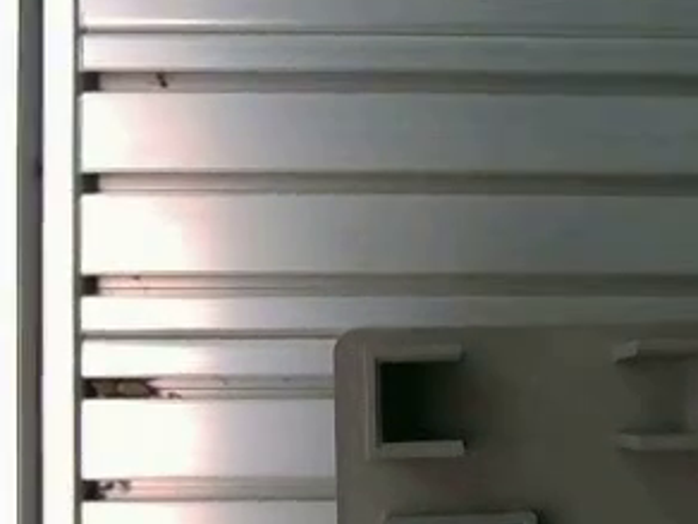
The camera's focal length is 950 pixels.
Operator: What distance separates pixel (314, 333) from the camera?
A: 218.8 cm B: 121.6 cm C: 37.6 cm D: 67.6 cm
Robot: C: 37.6 cm
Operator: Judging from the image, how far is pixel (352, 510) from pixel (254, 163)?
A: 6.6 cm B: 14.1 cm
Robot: B: 14.1 cm
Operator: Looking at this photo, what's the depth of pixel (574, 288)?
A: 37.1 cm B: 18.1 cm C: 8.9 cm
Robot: A: 37.1 cm
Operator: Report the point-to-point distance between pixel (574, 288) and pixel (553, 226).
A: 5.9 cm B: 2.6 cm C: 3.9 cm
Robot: B: 2.6 cm
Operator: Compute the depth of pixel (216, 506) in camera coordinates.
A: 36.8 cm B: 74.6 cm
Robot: A: 36.8 cm
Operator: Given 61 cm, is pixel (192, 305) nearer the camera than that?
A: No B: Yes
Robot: B: Yes
